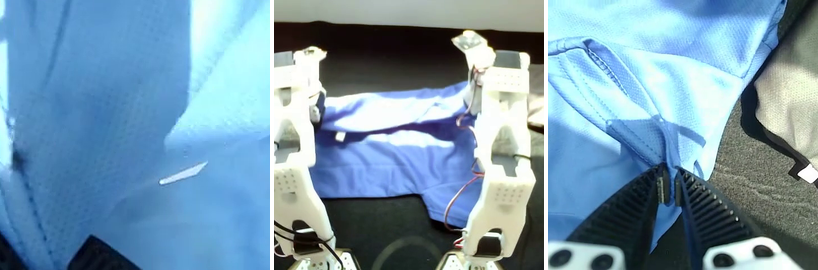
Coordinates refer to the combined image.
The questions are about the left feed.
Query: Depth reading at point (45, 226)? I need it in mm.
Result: The camera is 112 millimetres from point (45, 226).
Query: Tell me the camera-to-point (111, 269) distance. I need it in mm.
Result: 107 millimetres, roughly.
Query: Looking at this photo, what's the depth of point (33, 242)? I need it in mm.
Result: It's 111 millimetres away.
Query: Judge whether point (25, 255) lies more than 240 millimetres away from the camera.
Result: No
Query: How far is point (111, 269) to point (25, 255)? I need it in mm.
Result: Estimated: 22 millimetres.
